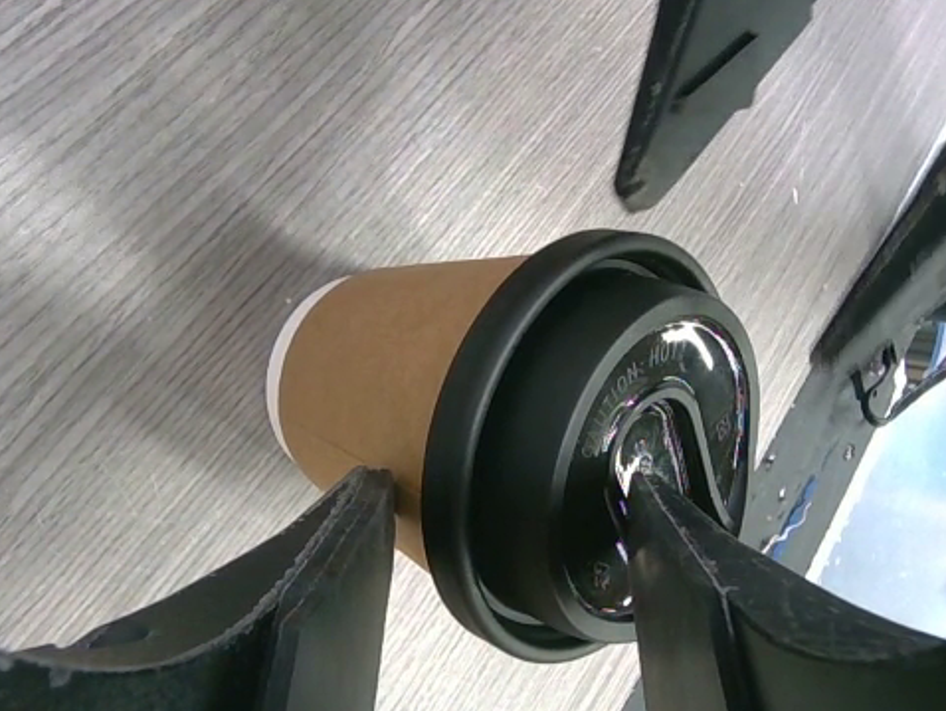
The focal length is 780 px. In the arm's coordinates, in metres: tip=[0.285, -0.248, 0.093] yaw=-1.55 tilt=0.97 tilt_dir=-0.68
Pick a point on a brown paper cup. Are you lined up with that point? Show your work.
Brown paper cup: pixel (365, 351)
Spot straight below the gripper: (504, 485)
Error right in the image ≈ -0.009 m
Error up in the image ≈ 0.023 m
Image right, in the arm's axes = (cos(yaw), sin(yaw)) = (cos(-1.55), sin(-1.55)) = (0.021, -1.000)
Image up, in the arm's axes = (-sin(yaw), cos(yaw)) = (1.000, 0.021)
Move = error right × image right + error up × image up = -0.009 × (0.021, -1.000) + 0.023 × (1.000, 0.021) = (0.023, 0.009) m
New position = tip + move = (0.285, -0.248) + (0.023, 0.009) = (0.308, -0.239) m
Length of the move = √(0.023² + 0.009²) = 0.025 m
Lined up (within 0.02 m)? 0.025 ≥ 0.02, so no
